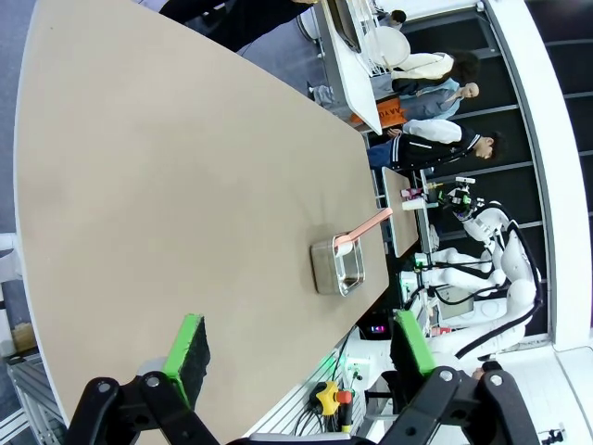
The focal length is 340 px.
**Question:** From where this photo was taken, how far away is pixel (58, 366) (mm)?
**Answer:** The camera is 216 mm from pixel (58, 366).

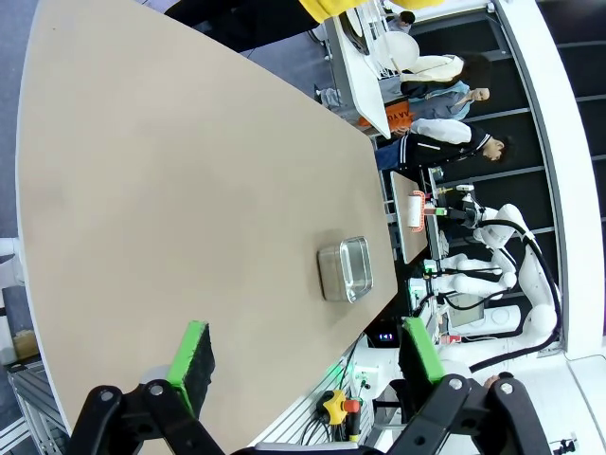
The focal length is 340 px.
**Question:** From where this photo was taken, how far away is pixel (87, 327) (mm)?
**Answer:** The camera is 252 mm from pixel (87, 327).

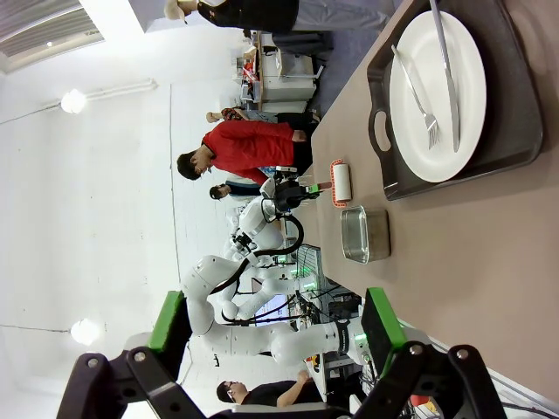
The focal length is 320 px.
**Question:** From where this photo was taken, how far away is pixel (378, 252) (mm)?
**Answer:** The camera is 641 mm from pixel (378, 252).

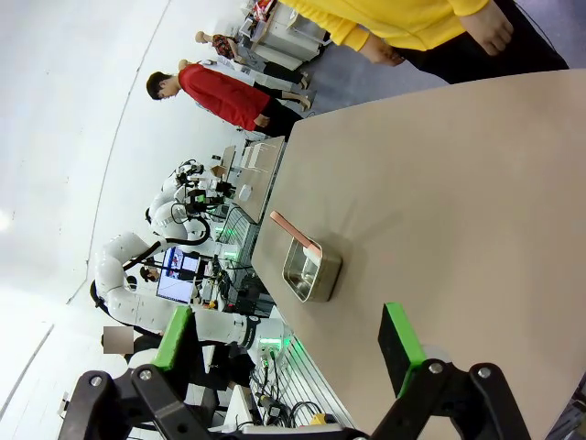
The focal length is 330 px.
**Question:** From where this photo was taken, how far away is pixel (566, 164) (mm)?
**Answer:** The camera is 285 mm from pixel (566, 164).

